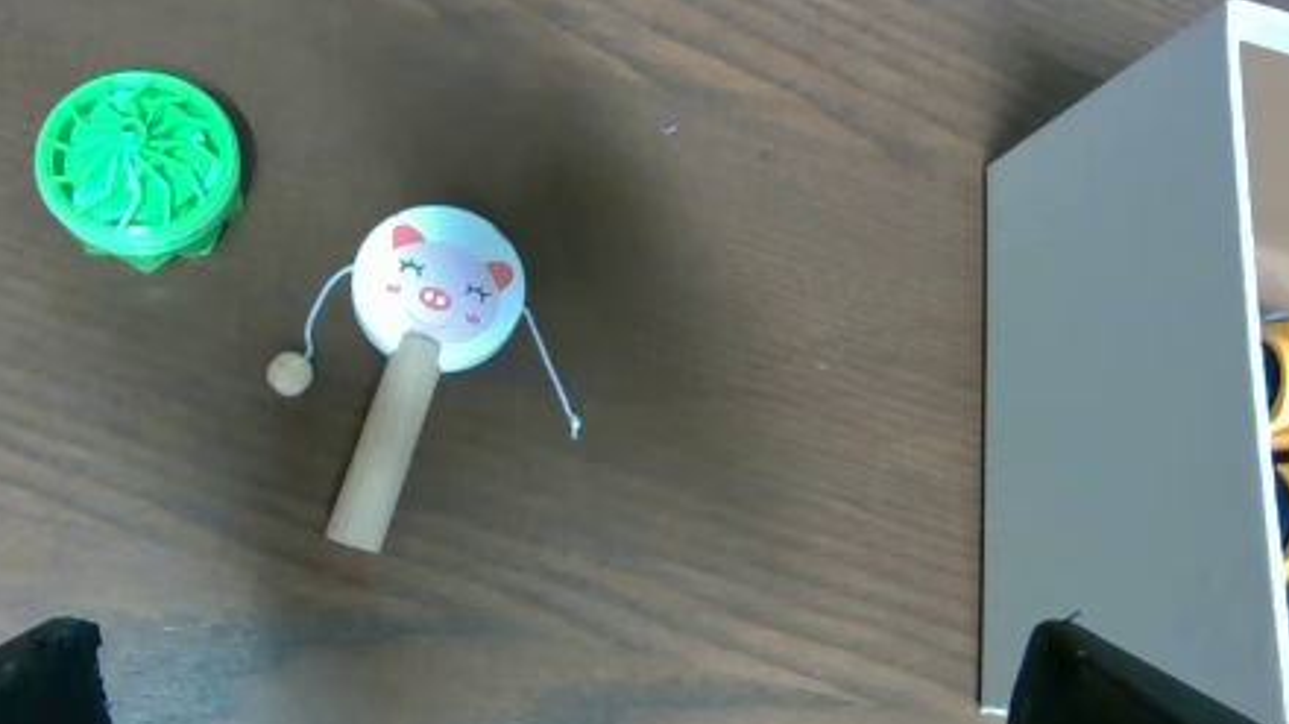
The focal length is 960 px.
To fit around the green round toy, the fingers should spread 5.4 cm.
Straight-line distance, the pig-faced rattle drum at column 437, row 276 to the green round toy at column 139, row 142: 8.7 cm.
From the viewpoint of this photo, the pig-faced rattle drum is 27.5 cm away.
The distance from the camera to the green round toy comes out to 25.2 cm.
